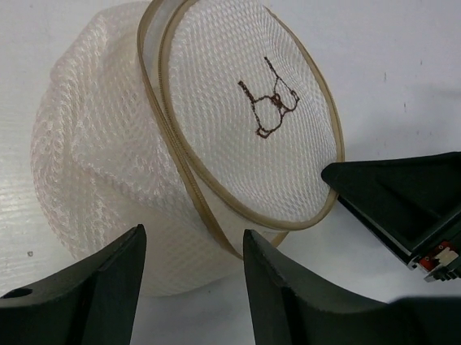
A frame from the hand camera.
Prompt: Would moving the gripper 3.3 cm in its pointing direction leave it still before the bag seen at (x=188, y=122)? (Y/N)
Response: Y

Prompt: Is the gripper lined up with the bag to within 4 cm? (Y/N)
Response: Y

